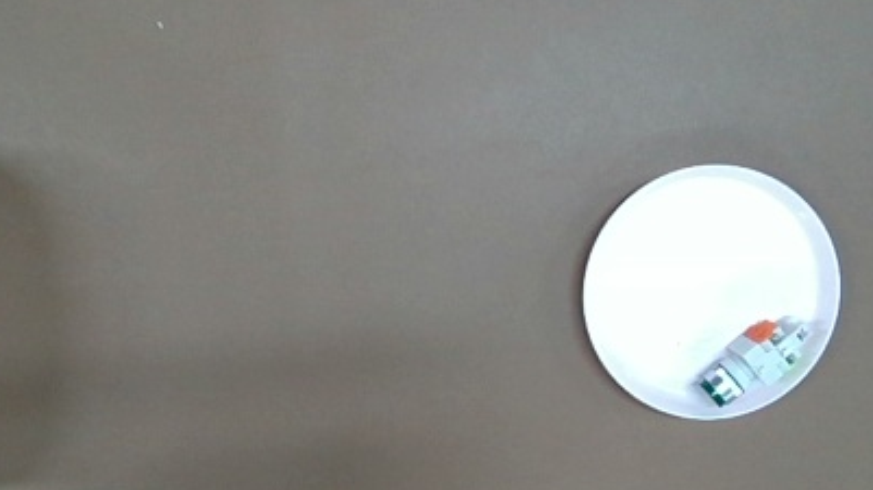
<question>I'm curious how wide the plate is. I need it in inches. Tell me briefly.</question>
<answer>Looks like 7.3 inches.</answer>
<question>depth from camera for the plate
I need it in inches. Answer in a sentence.</question>
<answer>It's about 24.2 inches away.</answer>
